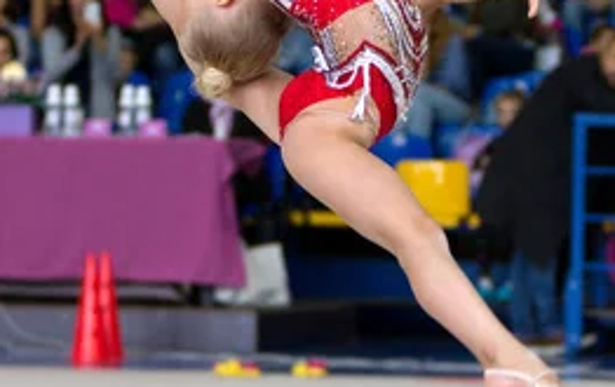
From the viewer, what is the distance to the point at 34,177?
10837 mm

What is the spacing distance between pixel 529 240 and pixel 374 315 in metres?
1.73

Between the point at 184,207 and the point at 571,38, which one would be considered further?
the point at 571,38

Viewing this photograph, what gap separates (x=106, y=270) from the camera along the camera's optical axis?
33.9 ft

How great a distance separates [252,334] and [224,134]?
3.69 ft

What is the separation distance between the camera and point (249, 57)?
16.9 ft

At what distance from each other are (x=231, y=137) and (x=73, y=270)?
101cm

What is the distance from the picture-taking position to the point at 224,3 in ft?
16.7

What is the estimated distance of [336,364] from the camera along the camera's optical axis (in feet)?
33.2

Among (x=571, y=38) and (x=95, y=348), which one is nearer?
(x=95, y=348)

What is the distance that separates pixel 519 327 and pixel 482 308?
650 cm

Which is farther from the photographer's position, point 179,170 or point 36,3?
point 36,3

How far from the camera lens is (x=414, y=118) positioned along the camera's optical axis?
40.4ft

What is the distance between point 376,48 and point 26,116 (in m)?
6.22

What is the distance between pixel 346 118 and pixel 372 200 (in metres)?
0.35

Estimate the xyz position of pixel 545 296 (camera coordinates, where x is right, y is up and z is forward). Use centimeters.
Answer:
(115, -50, 1085)

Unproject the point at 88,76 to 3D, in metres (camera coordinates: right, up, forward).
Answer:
(-1.20, 0.64, 12.43)

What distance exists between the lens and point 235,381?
9.31 meters

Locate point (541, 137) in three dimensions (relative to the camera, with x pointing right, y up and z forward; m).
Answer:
(1.12, 0.27, 10.79)

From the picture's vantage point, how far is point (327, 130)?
4836 mm

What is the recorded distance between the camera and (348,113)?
4911 millimetres
